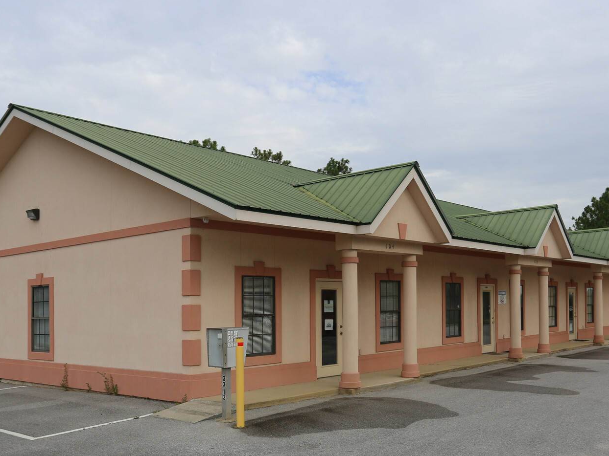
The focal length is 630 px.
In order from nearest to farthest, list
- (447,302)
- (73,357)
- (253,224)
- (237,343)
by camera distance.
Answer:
(237,343)
(253,224)
(73,357)
(447,302)

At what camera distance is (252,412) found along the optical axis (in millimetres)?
10099

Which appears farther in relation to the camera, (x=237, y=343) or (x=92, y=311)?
(x=92, y=311)

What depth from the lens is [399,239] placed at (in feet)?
43.4

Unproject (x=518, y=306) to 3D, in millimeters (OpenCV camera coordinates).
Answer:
(6198, 2284, 18202)

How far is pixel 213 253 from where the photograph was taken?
1137 cm

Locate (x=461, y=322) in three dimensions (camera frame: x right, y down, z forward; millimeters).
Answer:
(4680, 2836, 18765)

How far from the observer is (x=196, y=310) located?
10883 millimetres

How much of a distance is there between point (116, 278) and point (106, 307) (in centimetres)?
67

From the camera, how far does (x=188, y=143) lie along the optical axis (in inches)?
653

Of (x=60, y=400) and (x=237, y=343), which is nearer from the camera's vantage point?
(x=237, y=343)

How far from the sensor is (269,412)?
10197 mm

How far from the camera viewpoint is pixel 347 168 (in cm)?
4510

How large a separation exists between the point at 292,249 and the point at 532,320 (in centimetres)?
1260

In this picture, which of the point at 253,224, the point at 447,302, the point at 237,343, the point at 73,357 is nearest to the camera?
the point at 237,343

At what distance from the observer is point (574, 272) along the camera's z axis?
2502 cm

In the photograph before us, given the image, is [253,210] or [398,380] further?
[398,380]

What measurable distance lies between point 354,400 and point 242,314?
2.60 meters

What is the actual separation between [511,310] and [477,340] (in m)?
1.78

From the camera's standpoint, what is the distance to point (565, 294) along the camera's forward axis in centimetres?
2432

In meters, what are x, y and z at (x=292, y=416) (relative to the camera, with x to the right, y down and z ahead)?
(-0.20, 2.97, 9.87)

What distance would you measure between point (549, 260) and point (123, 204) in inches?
528

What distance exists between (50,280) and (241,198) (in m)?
6.17
